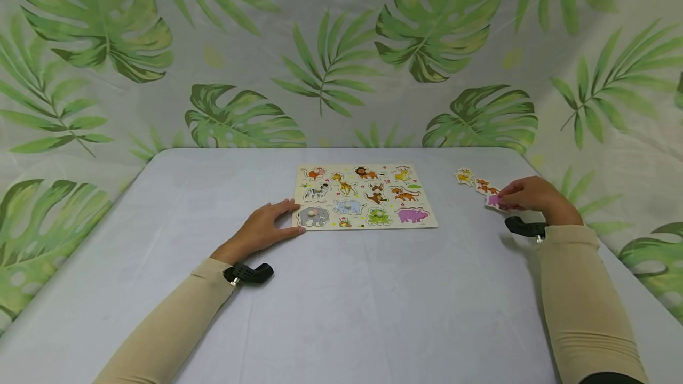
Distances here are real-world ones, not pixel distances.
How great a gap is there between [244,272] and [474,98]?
2.117ft

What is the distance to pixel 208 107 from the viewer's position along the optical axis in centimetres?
61.9

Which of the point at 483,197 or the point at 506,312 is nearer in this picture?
the point at 506,312

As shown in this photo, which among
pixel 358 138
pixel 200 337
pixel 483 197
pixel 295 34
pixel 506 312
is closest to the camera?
pixel 200 337

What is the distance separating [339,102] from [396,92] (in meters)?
0.136

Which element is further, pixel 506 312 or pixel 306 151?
pixel 306 151

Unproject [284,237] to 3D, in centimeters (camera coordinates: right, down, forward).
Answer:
(-9.6, 9.0, 47.6)

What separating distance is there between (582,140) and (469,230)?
332 mm

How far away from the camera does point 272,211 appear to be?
0.492 meters

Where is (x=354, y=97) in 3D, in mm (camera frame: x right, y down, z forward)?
(41, -249, 600)

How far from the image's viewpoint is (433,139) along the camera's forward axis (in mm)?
715

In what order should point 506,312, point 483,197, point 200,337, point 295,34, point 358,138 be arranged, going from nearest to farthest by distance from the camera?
point 200,337, point 506,312, point 295,34, point 483,197, point 358,138

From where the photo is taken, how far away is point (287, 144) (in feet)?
2.370

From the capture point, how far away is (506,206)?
547mm

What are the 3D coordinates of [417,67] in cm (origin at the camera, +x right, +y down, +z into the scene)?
(17.6, -30.6, 56.5)

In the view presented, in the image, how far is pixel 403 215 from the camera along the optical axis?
543 mm

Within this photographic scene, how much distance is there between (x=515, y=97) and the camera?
0.618 meters

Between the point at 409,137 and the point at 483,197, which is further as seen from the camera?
the point at 409,137

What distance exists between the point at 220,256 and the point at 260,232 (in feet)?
0.247

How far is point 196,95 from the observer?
1.980 ft

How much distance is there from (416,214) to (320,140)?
13.49 inches

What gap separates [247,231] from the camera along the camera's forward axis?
44.3 centimetres

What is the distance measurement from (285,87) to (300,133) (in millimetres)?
141
